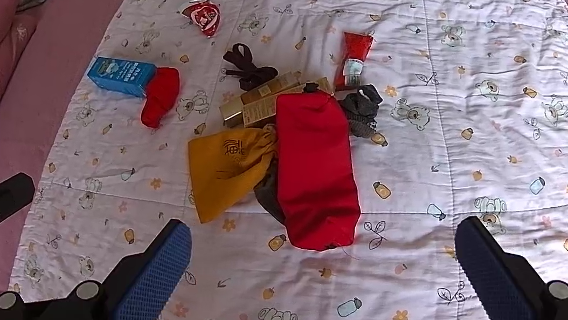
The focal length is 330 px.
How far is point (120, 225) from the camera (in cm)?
40.0
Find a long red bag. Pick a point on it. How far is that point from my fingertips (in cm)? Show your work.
Where the fingertips would meet: pixel (325, 219), depth ≈ 12.9 cm
Long red bag: pixel (317, 165), depth ≈ 38.5 cm
Forward = object depth − fingertip depth = 38.5 − 12.9 = 25.6 cm
Right of the fingertips ≈ -0.7 cm
Down from the fingertips ≈ 0.7 cm
Straight-line distance = √(forward² + right² + down²) = √(25.6² + (-0.7)² + 0.7²) = 25.6 cm
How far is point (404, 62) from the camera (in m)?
0.50
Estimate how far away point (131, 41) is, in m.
0.60
